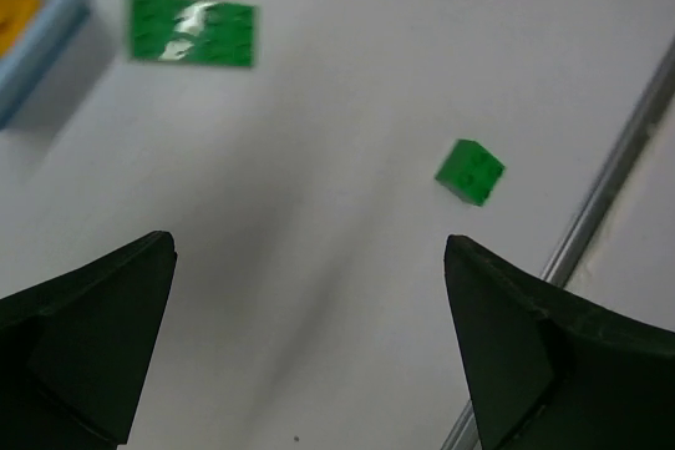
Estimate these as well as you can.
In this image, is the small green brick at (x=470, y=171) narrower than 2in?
yep
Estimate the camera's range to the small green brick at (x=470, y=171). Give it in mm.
309mm
